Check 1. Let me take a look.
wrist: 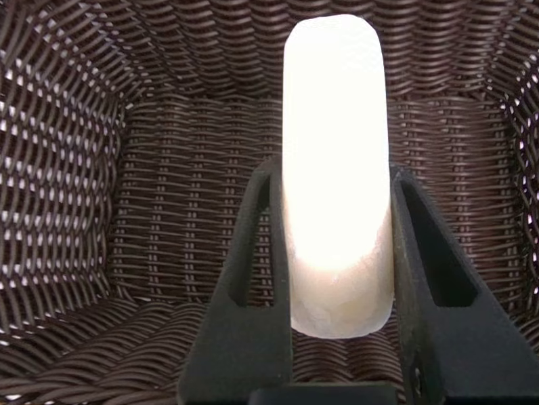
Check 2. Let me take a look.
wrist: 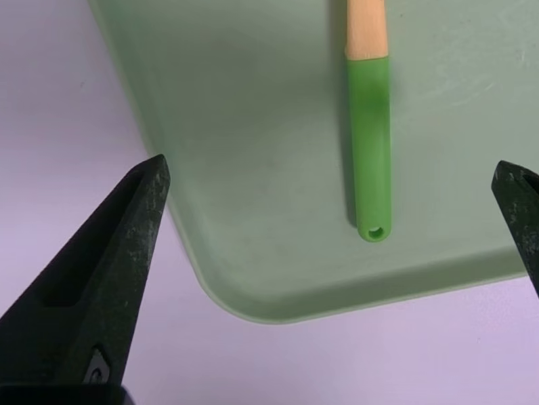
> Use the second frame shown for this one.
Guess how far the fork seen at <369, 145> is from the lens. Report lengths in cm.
About 15.7cm from the camera.
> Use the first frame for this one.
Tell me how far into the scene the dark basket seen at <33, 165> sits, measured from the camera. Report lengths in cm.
The dark basket seen at <33, 165> sits about 21.6cm away.
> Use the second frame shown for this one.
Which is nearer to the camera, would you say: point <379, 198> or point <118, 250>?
point <118, 250>
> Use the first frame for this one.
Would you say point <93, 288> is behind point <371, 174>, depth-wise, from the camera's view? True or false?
True.
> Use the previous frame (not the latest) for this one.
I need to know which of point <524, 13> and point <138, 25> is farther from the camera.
point <138, 25>
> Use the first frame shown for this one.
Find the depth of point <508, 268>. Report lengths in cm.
Roughly 22.7cm.
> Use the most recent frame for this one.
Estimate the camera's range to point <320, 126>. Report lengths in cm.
Roughly 16.8cm.
